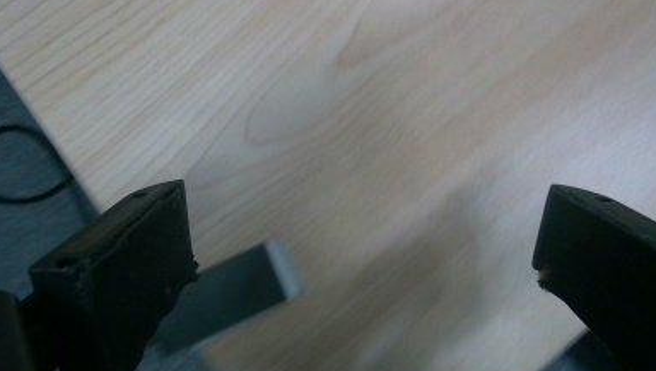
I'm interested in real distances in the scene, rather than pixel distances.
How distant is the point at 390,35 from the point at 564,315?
112 mm

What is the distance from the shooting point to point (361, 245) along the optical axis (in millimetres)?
124

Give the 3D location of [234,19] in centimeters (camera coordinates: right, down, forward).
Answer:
(-3.5, -6.3, 13.9)

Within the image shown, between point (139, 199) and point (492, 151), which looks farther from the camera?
point (492, 151)

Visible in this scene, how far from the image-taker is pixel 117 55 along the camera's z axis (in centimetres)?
13.9

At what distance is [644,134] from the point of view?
127mm

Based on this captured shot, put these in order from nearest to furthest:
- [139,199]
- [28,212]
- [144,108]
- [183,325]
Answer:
[139,199]
[183,325]
[144,108]
[28,212]

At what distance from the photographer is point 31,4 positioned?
14.3 centimetres

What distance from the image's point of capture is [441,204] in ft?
0.412

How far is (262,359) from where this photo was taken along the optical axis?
119mm

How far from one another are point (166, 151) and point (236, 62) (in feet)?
0.135

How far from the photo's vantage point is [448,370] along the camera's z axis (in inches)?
4.58

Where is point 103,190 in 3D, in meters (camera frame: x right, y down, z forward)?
(-0.079, 0.002, 0.130)

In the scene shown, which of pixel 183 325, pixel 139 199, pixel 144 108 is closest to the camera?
pixel 139 199

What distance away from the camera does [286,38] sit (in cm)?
13.8

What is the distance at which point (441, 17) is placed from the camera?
0.137 metres

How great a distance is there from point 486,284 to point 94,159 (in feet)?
0.466

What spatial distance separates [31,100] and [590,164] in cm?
20.3

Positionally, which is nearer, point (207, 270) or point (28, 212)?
point (207, 270)

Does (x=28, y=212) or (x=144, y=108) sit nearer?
(x=144, y=108)

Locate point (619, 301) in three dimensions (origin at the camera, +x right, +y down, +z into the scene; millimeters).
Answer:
(56, 23, 71)

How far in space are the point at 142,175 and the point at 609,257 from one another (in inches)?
5.33

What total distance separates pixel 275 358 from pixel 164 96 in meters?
0.099
